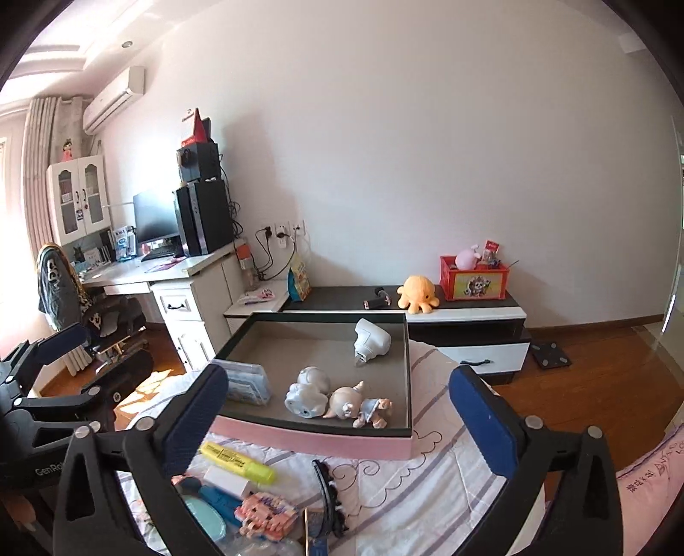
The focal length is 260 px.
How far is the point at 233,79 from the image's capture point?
108.5cm

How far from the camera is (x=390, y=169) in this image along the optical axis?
119.3 cm

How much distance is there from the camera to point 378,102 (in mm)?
1061

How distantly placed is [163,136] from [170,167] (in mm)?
257

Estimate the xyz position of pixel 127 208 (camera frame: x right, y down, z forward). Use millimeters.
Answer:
(-1702, -688, 1549)

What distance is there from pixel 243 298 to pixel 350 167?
877 millimetres

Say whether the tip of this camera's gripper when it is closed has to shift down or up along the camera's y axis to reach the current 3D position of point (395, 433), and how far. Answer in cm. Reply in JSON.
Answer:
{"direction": "down", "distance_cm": 9.8}

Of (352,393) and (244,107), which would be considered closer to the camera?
(352,393)

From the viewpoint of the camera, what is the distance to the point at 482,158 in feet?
3.520

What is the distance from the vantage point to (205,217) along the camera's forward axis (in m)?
1.142

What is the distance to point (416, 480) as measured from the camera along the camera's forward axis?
0.693 feet

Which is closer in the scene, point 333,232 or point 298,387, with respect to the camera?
point 298,387

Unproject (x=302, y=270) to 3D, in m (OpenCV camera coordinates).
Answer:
(-0.184, -0.116, 1.377)

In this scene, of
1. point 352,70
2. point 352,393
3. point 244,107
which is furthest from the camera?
point 244,107

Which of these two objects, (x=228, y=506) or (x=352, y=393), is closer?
(x=228, y=506)

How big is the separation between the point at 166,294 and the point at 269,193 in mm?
759

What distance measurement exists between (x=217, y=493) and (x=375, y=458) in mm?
175

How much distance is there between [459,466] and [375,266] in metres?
1.241

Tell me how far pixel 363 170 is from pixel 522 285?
3.683ft

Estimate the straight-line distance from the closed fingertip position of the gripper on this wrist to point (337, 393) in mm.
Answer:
188

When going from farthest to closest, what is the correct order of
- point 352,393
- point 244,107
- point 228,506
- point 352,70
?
point 244,107 → point 352,70 → point 352,393 → point 228,506

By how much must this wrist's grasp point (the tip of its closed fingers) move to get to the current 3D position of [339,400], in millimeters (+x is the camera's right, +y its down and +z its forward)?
(1, 88, 159)

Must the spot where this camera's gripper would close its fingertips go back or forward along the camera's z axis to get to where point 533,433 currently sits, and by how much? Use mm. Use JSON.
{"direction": "back", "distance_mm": 74}

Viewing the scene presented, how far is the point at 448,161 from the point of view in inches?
44.15

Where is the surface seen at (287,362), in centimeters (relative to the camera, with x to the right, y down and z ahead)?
(-8.0, 11.3, 41.6)

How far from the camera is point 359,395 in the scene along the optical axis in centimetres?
29.7

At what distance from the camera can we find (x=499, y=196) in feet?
3.711
